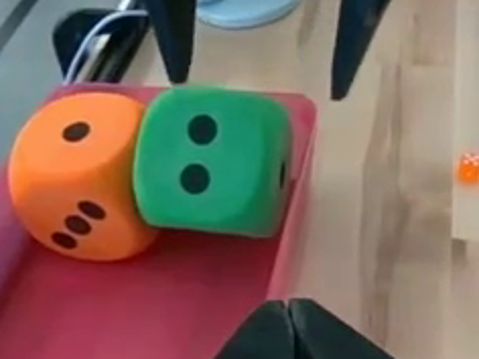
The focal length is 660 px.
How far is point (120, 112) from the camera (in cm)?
40.0
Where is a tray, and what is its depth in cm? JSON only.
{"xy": [82, 355], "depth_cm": 38.5}
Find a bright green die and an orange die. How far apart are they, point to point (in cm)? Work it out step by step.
Bright green die: pixel (210, 163), depth ≈ 36.4 cm
Orange die: pixel (82, 177), depth ≈ 37.3 cm
Offset across the image ≈ 7.3 cm
Depth offset = 37.3 - 36.4 = 0.9 cm
Total distance = √(offset across the image² + depth offset²) = √(7.3² + 0.9²) = 7.4 cm
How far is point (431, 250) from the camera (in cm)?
40.0
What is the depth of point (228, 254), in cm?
41.9
